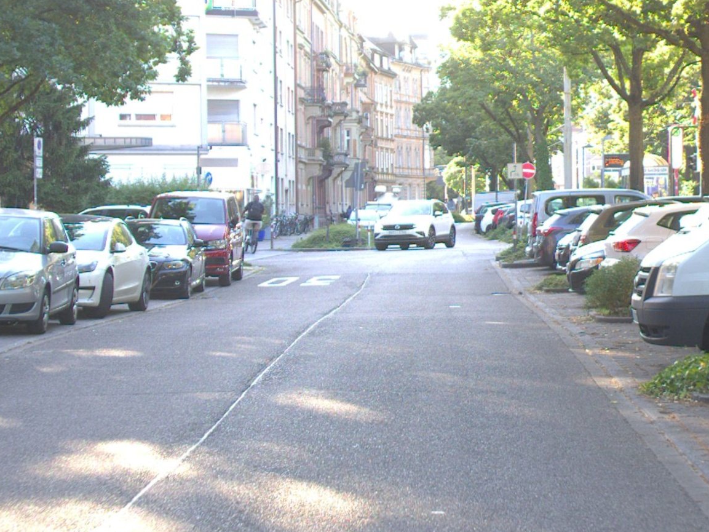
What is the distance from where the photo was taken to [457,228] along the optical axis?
224 feet

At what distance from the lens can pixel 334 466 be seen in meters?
12.1

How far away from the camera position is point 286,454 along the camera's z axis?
12.8m

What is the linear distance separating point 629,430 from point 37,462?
4.06 meters

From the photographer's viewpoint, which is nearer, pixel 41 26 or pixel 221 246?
pixel 41 26

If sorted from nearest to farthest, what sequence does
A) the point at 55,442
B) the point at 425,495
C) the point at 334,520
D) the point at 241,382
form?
the point at 334,520 < the point at 425,495 < the point at 55,442 < the point at 241,382

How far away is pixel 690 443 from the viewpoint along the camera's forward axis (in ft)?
43.9

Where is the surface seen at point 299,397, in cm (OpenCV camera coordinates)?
(-42, 100, 1628)

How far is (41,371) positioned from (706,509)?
9.75 meters

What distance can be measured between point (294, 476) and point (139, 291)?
19.9 meters

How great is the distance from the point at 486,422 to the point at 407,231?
5238 cm

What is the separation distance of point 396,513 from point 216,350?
11076 millimetres

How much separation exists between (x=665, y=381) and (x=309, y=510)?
749 centimetres

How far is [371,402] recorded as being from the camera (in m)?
15.9

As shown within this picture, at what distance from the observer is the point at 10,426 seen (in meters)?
14.6

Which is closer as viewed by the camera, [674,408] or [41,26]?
[674,408]

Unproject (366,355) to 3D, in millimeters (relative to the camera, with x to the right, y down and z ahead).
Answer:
(111, 857, 20390)

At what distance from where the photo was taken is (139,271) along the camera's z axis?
3081cm

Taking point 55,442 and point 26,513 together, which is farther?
point 55,442

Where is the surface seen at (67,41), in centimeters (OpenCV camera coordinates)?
(-538, -419, 3982)

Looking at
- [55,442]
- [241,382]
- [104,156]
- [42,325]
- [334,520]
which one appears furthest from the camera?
[104,156]

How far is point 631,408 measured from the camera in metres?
15.6

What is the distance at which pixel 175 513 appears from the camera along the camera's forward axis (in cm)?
1030
